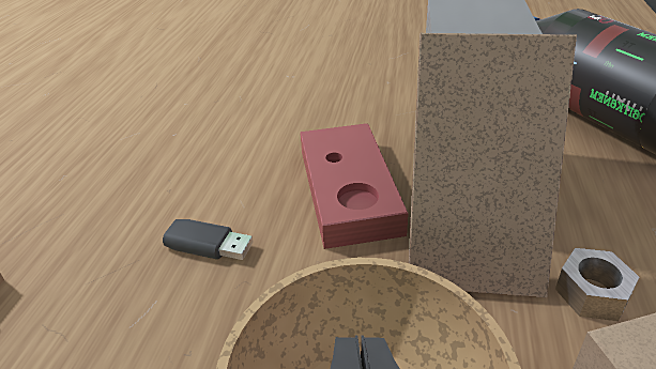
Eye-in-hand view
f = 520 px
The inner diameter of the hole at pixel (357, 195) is 2.1 cm.
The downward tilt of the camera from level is 39°.
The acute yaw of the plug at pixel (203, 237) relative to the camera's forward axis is 71°.
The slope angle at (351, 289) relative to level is 73°.
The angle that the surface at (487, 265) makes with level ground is 67°.
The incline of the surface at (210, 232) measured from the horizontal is 0°.
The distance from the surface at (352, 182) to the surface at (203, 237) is 7.8 cm.
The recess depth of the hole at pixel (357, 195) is 0.5 cm.
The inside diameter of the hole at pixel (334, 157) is 0.9 cm.
